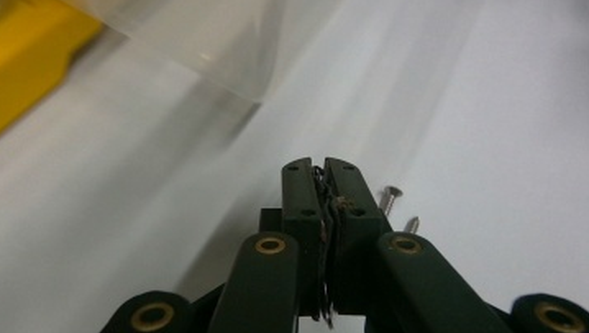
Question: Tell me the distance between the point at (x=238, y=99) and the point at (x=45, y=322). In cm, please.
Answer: approx 10.2 centimetres

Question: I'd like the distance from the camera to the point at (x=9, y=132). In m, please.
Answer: 0.128 metres from the camera.

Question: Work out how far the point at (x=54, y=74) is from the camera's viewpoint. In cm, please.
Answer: It's 13.5 centimetres away.

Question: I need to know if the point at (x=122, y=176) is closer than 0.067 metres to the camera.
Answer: No

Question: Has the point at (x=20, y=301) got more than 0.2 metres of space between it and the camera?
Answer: No

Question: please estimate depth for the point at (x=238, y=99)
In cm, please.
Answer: Around 14.9 centimetres.

